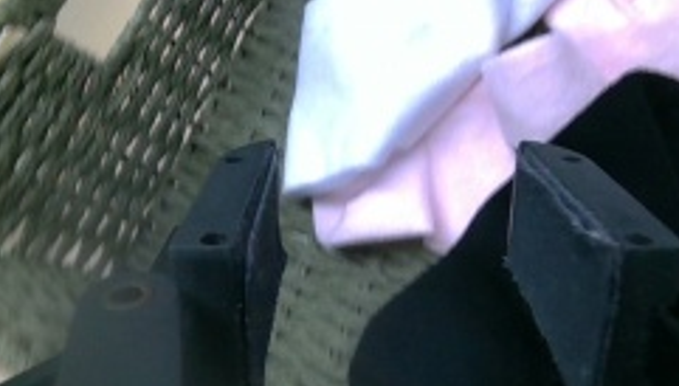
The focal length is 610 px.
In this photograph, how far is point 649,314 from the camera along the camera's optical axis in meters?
0.072

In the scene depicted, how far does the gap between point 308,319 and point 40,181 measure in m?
0.116

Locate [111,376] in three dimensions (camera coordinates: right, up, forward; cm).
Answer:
(-2.2, -1.7, 5.9)

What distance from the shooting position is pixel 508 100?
190 mm

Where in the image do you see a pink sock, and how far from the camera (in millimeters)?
(660, 26), 183 millimeters

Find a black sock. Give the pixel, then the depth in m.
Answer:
[480, 364], 0.189 m

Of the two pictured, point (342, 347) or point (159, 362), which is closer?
point (159, 362)

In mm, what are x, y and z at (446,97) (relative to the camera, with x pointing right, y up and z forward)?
(39, 35, 221)

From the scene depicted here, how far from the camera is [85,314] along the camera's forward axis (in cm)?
6.8

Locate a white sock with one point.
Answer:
(409, 26)

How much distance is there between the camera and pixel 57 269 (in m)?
0.251

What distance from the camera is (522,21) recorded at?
0.219 metres

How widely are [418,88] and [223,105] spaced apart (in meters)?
0.113

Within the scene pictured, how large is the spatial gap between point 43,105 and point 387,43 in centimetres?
12.9

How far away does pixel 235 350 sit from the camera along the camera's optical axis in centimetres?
7.8

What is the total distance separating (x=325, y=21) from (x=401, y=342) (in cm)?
12.8

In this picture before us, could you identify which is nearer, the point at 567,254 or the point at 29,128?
the point at 567,254

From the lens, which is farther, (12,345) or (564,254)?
(12,345)

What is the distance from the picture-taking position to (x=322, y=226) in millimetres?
241

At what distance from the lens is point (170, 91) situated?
0.895 ft
